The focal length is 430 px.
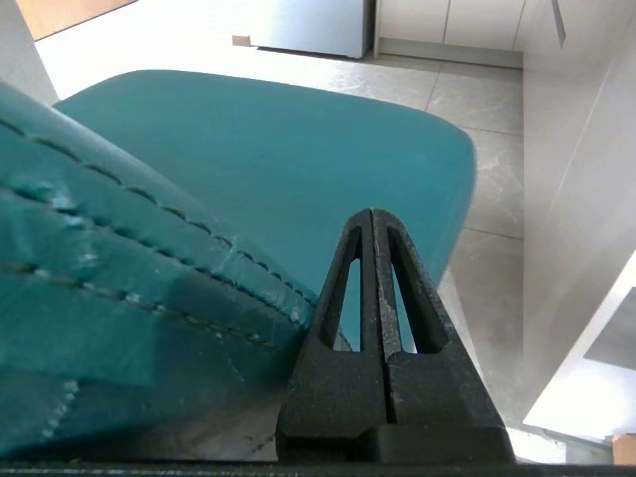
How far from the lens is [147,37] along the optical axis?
7.318 feet

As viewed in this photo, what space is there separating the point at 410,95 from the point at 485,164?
0.528 meters

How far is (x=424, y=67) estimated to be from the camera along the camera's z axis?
6.267 ft

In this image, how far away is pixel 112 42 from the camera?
2.198 metres

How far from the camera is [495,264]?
3.391 ft

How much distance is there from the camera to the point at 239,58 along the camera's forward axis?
198.8cm

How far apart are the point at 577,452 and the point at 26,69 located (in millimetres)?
1569

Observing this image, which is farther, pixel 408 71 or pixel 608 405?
pixel 408 71

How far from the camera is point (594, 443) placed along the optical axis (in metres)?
0.704

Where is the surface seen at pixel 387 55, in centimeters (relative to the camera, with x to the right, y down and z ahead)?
(33.2, -86.7, 200.8)

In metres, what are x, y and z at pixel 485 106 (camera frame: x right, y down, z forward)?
(0.649, -0.509, 1.627)

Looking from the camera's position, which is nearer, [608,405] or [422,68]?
[608,405]

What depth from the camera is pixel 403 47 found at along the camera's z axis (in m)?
1.999

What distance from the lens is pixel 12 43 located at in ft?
3.756

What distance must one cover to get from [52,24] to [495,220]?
8.225ft

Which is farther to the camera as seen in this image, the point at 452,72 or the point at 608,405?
the point at 452,72

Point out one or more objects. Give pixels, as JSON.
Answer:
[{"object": "backrest", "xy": [74, 264]}]

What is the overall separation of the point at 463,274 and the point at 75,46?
220.8 centimetres
